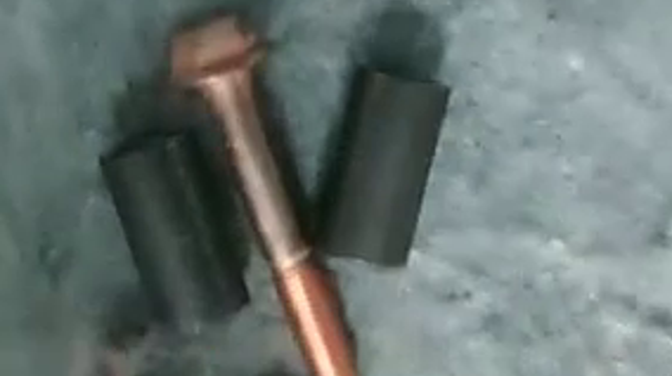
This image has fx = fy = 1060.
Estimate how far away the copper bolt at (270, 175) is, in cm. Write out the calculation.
True size ~ 6.8 cm
Edge pixels: (201, 26), (354, 356)
Size in the image = sqrt((354 - 201)**2 + (356 - 26)**2) = 364 px
Distance = focal length * true size / size in the image = 1060 * 6.8 / 364 = 19.8 cm
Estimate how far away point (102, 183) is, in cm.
19.8
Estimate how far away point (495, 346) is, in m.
0.208
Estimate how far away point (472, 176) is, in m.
0.201
